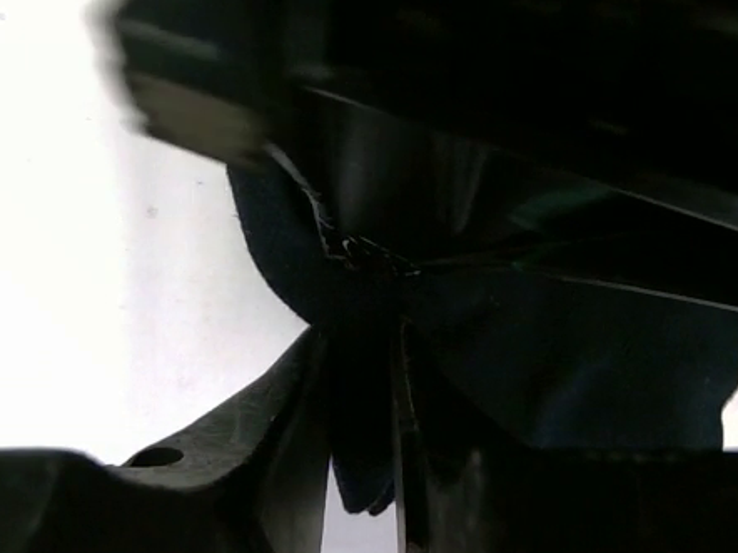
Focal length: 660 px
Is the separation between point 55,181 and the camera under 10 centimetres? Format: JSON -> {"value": false}
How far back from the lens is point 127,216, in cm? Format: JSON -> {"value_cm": 14.7}
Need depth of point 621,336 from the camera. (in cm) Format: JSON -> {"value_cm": 14.6}
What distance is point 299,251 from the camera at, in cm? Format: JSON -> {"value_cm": 13.6}
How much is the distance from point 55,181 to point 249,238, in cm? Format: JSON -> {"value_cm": 4.6}
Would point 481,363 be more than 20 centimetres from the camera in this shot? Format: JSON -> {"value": false}
